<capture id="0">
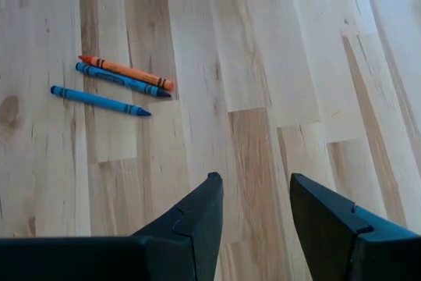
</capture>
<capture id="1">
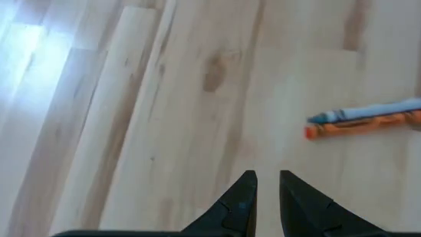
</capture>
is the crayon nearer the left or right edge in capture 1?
Right
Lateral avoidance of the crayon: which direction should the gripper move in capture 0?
Right
